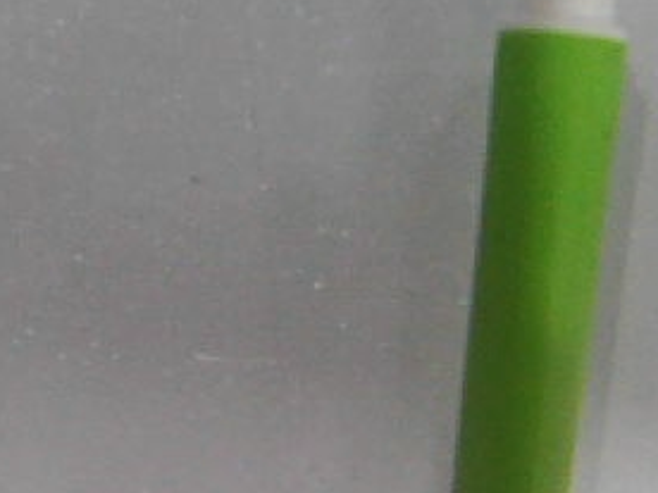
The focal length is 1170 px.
**So how far away from us is pixel (x=256, y=20) in this picture? I need it in cm. No need to be exact.**
15

**depth from camera for pixel (x=294, y=60)
I need it in cm. No need to be exact.**
15

**Please report the distance between the lens and pixel (x=389, y=298). I need it in cm. No need to be exact.**
16

**Find the depth of pixel (x=261, y=117). I need it in cm. No need to be exact.**
16

**Tell me the distance from the camera to pixel (x=299, y=444). I need it in cm. No need to be exact.**
16

**Measure pixel (x=389, y=298) to pixel (x=654, y=448), straight line. I need it in cm. No need to be exact.**
4

**At what distance from the camera does pixel (x=261, y=320) appear? I need it in cm. No need to be exact.**
16

